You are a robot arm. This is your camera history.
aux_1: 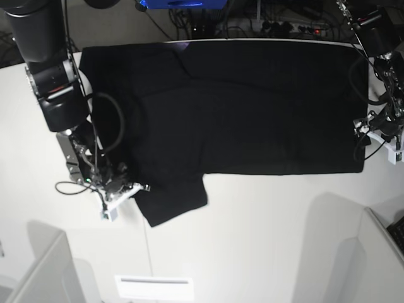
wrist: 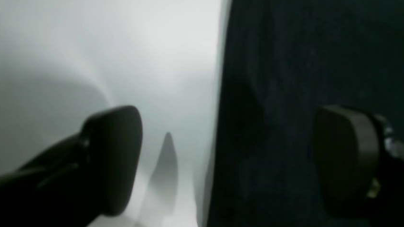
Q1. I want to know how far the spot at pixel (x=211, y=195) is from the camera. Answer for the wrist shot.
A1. 0.157 m

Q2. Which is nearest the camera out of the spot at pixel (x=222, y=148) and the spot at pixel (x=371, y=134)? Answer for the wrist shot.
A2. the spot at pixel (x=371, y=134)

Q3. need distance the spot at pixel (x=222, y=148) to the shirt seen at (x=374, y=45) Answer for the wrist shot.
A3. 0.116 m

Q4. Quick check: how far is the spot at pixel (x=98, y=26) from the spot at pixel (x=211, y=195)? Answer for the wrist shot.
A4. 0.133 m

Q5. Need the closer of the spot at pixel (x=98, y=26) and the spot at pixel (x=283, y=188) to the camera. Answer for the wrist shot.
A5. the spot at pixel (x=283, y=188)

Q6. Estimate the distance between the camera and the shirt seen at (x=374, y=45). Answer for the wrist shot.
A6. 0.155 m

